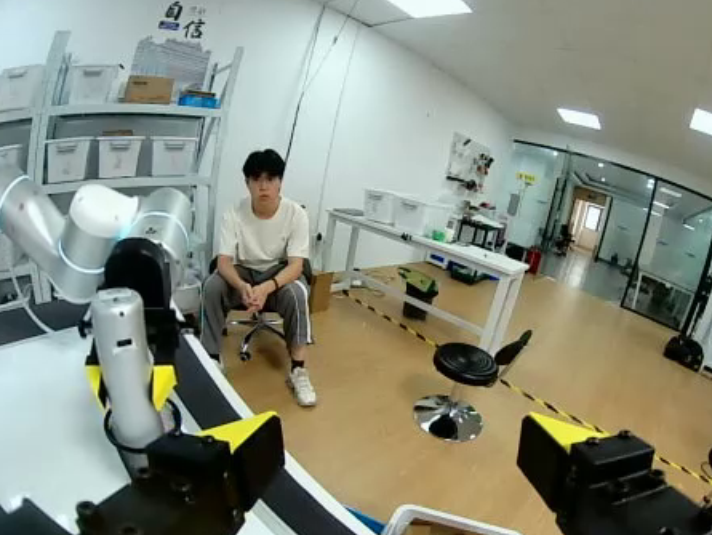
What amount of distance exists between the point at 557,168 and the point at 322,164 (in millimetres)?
4518

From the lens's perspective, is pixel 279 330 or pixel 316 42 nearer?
pixel 279 330

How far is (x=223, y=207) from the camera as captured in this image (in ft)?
8.625

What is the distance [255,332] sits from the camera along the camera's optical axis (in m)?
2.038

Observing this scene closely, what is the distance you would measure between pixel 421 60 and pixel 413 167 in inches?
55.95

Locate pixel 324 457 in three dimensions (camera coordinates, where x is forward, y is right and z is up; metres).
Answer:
(1.287, -0.157, -0.809)

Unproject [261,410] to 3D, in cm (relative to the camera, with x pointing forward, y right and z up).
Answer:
(152.7, -48.6, -69.7)

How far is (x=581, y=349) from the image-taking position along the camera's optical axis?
261.7 centimetres

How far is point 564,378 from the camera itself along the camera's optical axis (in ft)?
6.846

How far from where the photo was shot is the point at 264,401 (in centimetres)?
159.9

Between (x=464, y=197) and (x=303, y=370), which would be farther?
(x=464, y=197)

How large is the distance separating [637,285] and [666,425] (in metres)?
4.019

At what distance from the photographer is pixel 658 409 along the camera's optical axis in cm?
164.7

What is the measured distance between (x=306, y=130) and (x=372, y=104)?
871mm

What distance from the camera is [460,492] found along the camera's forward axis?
112.1cm

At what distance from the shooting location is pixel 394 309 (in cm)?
299.3

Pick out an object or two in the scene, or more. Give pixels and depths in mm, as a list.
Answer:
- probe [124,345]: 219 mm

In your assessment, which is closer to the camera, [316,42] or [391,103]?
[316,42]
